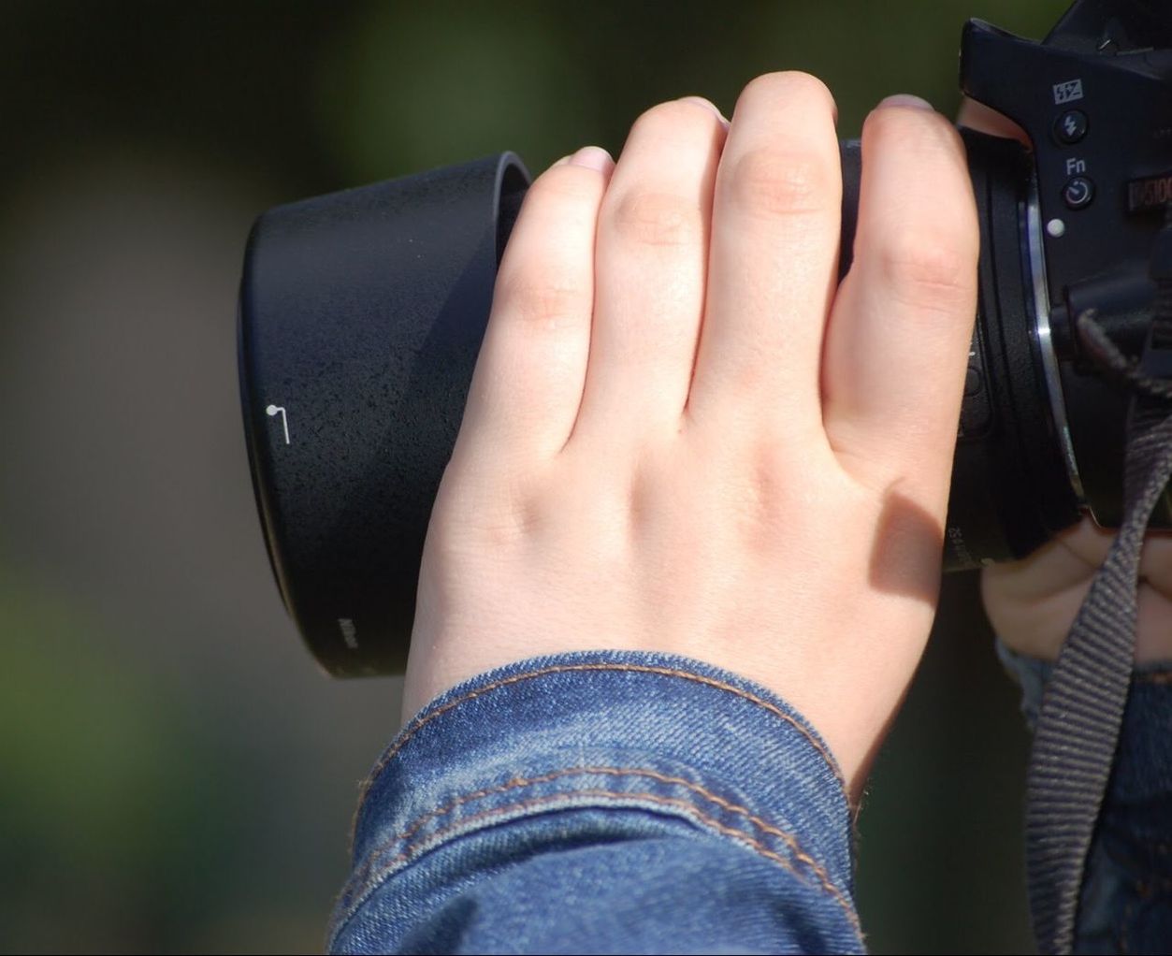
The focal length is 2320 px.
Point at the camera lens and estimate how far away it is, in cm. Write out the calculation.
Position in the image: (415, 349)
Edges: (246, 398), (1055, 363)
Size in the image = √((1055 − 246)² + (398 − 363)²) = 810 px
Real size ≈ 13.2 cm
Distance = focal length × real size / size in the image = 2320 × 13.2 / 810 = 37.8 cm
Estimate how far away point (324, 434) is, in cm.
37.6
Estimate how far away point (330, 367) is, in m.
0.38
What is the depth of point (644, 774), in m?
0.30
